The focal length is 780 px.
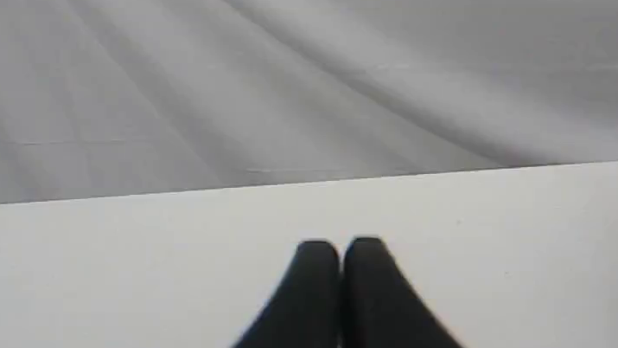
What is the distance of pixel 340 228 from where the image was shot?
637mm

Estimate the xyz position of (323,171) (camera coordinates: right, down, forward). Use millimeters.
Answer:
(24, -4, 1285)

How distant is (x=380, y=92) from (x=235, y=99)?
0.230 m

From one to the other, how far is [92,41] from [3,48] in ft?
0.430

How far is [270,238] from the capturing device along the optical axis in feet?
2.085

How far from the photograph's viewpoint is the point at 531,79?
117.0 centimetres

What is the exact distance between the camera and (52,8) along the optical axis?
117.3 centimetres

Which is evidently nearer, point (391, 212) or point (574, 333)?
point (574, 333)

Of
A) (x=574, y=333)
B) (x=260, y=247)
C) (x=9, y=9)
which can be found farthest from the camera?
(x=9, y=9)

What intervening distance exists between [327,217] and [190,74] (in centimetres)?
61.7

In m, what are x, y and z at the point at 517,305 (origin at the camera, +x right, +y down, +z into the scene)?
(0.135, 0.084, 0.512)

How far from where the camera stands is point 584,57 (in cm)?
114.5

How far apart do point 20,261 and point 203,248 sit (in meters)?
0.152

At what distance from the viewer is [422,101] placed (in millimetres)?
1208

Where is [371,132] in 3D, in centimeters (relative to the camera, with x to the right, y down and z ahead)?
(10.1, -6.8, 125.6)

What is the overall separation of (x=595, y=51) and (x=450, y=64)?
0.699ft

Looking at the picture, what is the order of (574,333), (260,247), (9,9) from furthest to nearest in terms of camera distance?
1. (9,9)
2. (260,247)
3. (574,333)

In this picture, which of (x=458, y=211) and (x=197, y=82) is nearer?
(x=458, y=211)

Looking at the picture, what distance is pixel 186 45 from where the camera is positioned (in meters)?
1.196

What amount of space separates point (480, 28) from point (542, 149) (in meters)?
0.226

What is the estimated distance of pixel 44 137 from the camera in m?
1.238

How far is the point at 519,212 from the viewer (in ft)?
2.048
